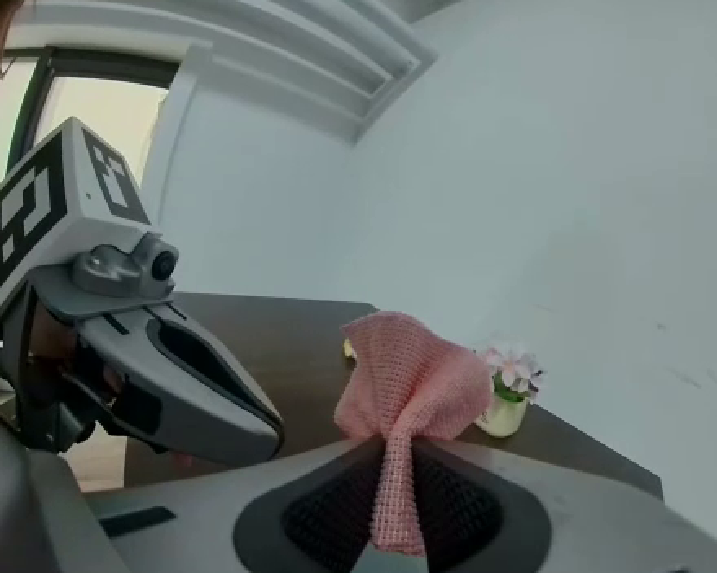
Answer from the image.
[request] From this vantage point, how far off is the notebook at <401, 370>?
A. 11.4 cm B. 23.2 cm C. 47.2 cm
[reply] A. 11.4 cm
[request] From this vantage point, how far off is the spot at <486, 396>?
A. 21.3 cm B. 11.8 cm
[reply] B. 11.8 cm
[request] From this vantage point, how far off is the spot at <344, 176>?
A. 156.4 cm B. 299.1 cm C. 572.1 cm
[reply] A. 156.4 cm
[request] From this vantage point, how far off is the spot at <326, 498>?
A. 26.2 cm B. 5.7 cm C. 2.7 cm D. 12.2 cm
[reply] B. 5.7 cm
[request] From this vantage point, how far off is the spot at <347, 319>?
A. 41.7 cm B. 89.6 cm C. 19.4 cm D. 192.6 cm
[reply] B. 89.6 cm
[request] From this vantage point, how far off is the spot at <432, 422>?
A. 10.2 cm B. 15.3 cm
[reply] A. 10.2 cm
